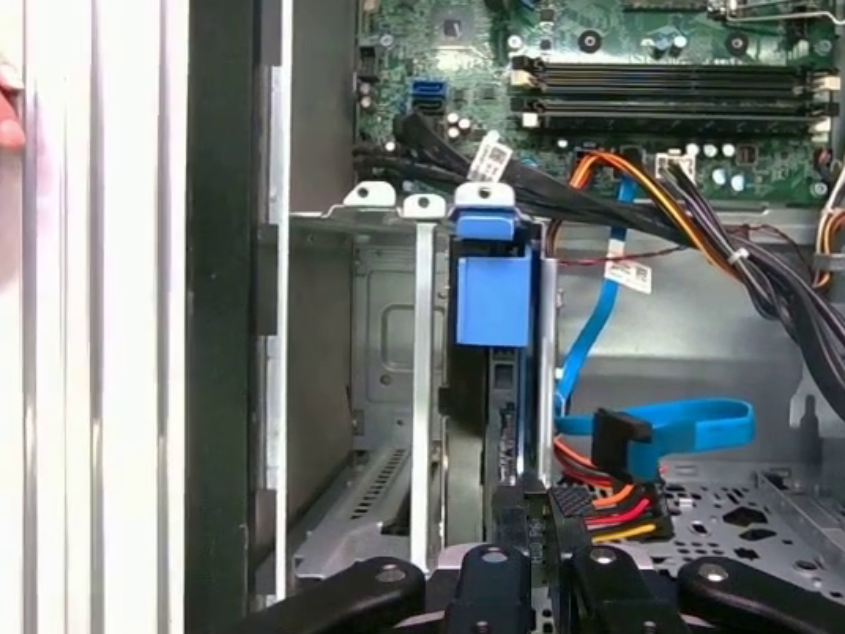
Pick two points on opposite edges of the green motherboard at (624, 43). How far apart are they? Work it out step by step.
Physical size ≈ 24.4 cm
Opposite edges: (360, 39), (835, 47)
Apparent size = sqrt((835 - 360)^2 + (47 - 39)^2) = 475 px
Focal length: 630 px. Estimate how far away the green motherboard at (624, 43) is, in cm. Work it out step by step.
Depth = focal length * physical size / apparent size = 630 * 24.4 / 475 = 32.4 cm
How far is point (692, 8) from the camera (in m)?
0.318
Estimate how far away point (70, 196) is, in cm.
35.6
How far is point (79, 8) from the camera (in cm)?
35.3
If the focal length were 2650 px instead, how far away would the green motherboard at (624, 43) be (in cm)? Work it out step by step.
Depth = focal length * physical size / apparent size = 2650 * 24.4 / 475 = 136.1 cm
